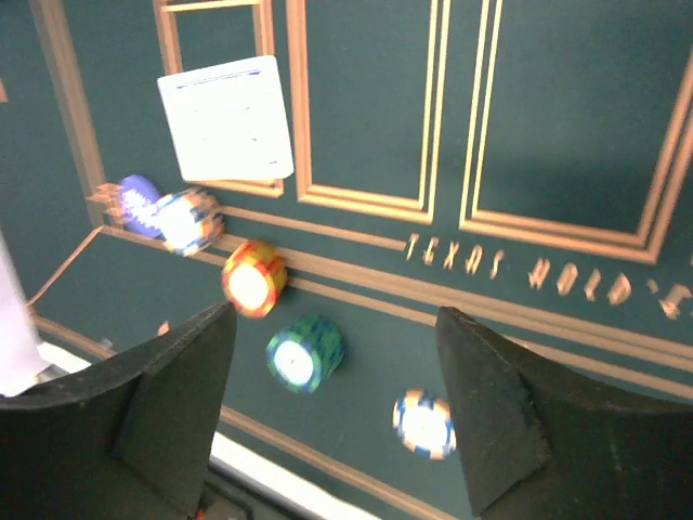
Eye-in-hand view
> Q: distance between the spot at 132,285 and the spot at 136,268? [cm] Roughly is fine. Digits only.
2
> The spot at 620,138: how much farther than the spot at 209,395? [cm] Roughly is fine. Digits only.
4
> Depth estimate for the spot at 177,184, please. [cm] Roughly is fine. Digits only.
29
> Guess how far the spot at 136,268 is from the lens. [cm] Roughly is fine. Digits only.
36
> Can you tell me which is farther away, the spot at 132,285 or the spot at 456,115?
spot at 132,285
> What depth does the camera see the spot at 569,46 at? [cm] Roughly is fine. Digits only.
16
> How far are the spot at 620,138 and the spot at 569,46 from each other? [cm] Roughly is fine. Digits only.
4
